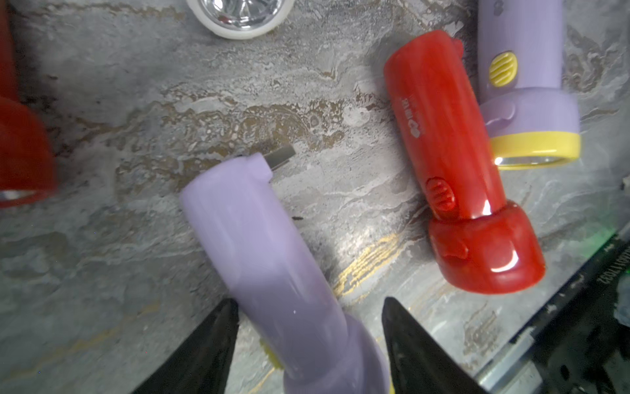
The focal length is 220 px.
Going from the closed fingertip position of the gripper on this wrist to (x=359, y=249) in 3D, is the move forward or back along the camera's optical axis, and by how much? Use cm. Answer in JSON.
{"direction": "forward", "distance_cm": 3.3}

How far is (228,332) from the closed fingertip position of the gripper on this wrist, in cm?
3.5

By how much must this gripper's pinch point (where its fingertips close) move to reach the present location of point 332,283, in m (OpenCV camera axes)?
(0.012, 0.001, 0.029)

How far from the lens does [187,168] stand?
0.110m

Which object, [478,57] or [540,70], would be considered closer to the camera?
[540,70]

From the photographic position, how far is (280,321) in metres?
0.087

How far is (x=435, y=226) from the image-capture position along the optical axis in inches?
4.69

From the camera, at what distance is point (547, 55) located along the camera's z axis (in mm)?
110

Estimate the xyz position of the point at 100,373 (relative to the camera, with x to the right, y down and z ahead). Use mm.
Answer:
(-97, 81, 102)

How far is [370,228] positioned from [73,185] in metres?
0.149

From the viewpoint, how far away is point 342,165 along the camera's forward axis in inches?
4.98

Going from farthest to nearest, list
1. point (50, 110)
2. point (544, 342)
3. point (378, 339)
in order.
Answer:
point (544, 342) → point (378, 339) → point (50, 110)

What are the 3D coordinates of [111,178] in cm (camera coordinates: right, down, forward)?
(-9.4, -0.3, 10.3)

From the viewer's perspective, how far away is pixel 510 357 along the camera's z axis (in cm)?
14.9

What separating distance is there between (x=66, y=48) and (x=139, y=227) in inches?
3.25

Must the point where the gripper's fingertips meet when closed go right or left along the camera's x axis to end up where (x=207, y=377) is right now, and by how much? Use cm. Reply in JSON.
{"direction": "left", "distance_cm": 3.6}

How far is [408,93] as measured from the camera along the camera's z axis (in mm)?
111

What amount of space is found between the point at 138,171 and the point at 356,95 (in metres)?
0.120

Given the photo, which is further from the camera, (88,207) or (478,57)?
(478,57)

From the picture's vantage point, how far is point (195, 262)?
110 mm

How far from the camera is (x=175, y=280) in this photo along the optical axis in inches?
4.28

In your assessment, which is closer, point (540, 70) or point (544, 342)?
point (540, 70)

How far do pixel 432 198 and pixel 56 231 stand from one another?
0.179m

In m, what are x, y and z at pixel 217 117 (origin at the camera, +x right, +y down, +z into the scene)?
(-0.048, -0.033, 0.113)

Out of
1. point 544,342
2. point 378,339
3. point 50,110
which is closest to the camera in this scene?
point 50,110

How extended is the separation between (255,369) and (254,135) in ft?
0.379

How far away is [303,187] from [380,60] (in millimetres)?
85
